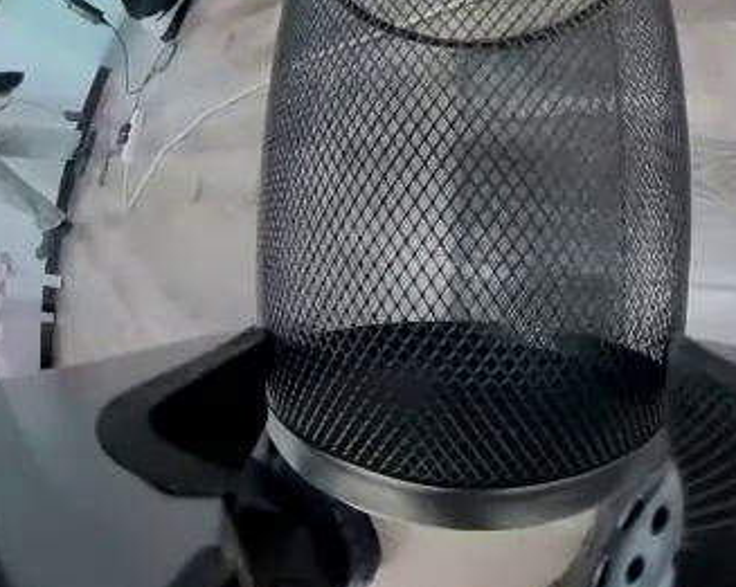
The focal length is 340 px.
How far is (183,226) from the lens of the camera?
2.088 ft

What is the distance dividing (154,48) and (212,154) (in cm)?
101.8

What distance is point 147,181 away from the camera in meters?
0.823

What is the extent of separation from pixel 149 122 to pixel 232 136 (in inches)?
23.95

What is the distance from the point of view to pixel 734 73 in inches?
4.61

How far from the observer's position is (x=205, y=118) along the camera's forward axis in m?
0.625

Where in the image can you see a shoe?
[642,570]

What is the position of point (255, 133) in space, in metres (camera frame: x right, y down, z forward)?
(-0.184, -0.233, 0.493)

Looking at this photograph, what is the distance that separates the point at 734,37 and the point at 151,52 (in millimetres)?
1698

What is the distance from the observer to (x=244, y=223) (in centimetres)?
49.5

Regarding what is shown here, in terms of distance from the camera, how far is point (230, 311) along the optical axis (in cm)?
50.9

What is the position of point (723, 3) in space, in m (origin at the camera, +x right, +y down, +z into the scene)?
(0.274, -0.210, 0.104)

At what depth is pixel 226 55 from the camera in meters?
0.615

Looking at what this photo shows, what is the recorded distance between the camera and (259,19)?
543 millimetres
